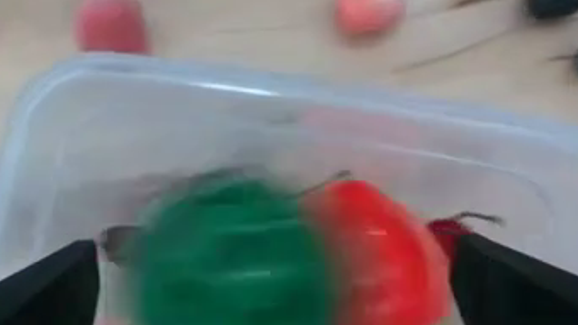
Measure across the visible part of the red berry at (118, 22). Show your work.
True size: about 2.9 cm
Edges: (75, 22), (145, 22)
Size in pixels = 145 - 75 = 70 px
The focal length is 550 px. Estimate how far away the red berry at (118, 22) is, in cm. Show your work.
Distance = focal length * true size / size in pixels = 550 * 2.9 / 70 = 22.8 cm
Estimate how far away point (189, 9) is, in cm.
25.2
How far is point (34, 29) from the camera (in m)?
0.253
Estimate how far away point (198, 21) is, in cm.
25.0
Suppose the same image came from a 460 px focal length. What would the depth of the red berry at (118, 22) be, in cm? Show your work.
Distance = focal length * true size / size in pixels = 460 * 2.9 / 70 = 19.1 cm
